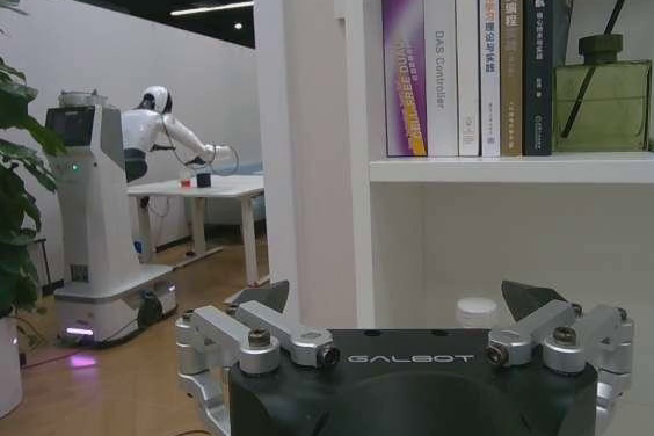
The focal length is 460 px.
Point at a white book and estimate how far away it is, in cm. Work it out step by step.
Location: (438, 1)
Endpoints: (426, 69), (456, 68)
Span in pixels = √((456 - 426)² + (69 - 68)²) = 30 px
True span ≈ 3.0 cm
Depth = focal length × true span / span in pixels = 460 × 3.0 / 30 = 46.0 cm
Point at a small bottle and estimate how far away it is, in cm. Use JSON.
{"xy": [601, 111], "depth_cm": 45.8}
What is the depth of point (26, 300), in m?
1.911
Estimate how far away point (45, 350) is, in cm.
242.2
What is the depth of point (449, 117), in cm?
45.2
